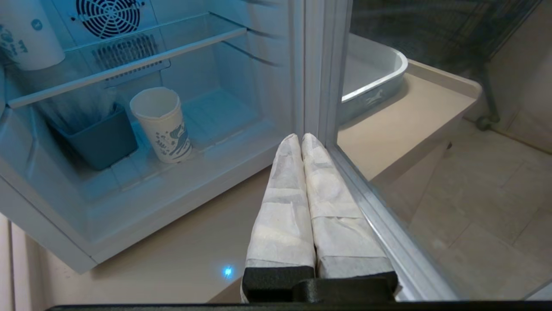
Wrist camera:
Tell me how wide the cup @ x=161, y=125 is. I need it in millimeters. Use a full sentence.
=> From the image, the width of the cup @ x=161, y=125 is estimated at 55 mm.
Guess the length of the cup @ x=161, y=125. I need it in millimeters. Tell me briefly.
=> The maximum extent of the cup @ x=161, y=125 is roughly 115 mm.
depth of the mini fridge @ x=129, y=216
I need it in millimeters. Use a full sentence.
=> From the lens, the mini fridge @ x=129, y=216 is about 380 mm away.
How far back from the lens is the dark teal bin @ x=101, y=140, in millimeters? Use a full sentence.
=> The estimated depth of the dark teal bin @ x=101, y=140 from the camera is 420 mm.
How far does the camera sit from the cup @ x=161, y=125, in millimeters? Use a full sentence.
=> The distance from the camera to the cup @ x=161, y=125 comes out to 379 mm.
